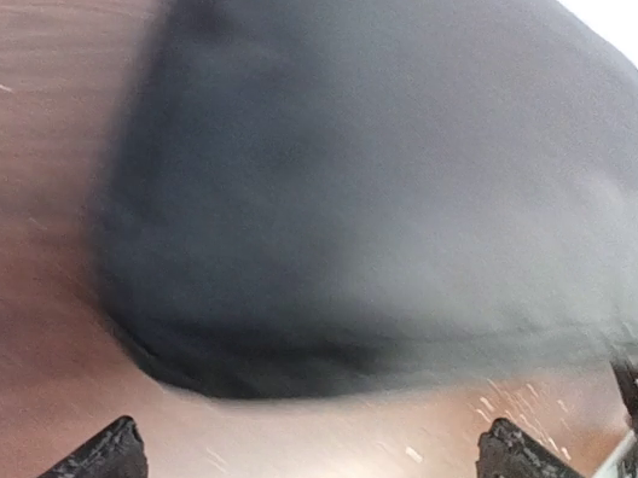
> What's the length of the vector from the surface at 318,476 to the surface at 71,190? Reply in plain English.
Around 8.3 inches.
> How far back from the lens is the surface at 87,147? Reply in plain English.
Its depth is about 7.7 inches.
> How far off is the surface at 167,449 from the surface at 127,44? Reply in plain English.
roughly 9.5 inches
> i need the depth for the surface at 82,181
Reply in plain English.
I'd say 7.5 inches.
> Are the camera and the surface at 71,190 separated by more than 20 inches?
no
